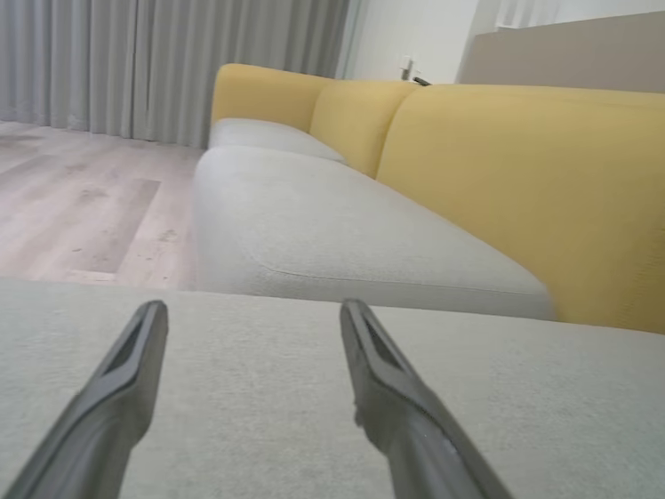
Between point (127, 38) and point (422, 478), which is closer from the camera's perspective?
point (422, 478)

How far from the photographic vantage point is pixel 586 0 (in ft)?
5.50

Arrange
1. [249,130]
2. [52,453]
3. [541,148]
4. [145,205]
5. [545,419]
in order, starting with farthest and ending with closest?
[249,130] > [145,205] > [541,148] > [545,419] > [52,453]

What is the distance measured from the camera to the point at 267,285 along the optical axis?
59.6cm

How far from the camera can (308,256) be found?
64.0 cm

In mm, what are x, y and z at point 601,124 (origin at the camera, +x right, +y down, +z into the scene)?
(456, -212, 842)

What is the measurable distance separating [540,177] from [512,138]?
5.51 inches

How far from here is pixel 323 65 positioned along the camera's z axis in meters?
3.53

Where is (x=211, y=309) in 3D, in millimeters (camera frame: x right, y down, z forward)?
(-107, 53, 371)

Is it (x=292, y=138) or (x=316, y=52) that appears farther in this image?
(x=316, y=52)

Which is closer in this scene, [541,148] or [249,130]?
[541,148]

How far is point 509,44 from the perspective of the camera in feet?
5.28

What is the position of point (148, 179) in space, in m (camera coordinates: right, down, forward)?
(-0.971, -0.378, 2.191)

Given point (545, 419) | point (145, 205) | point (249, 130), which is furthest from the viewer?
point (249, 130)

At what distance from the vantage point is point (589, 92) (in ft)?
3.15

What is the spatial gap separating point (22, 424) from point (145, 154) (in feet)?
9.61

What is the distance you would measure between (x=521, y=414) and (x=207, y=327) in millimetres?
237

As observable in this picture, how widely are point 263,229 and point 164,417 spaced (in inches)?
19.57

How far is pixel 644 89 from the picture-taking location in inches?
44.37

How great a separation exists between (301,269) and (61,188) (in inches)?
65.02

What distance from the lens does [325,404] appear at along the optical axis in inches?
10.85

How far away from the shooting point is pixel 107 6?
297.4 cm

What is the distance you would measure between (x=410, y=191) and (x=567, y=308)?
2.300 ft
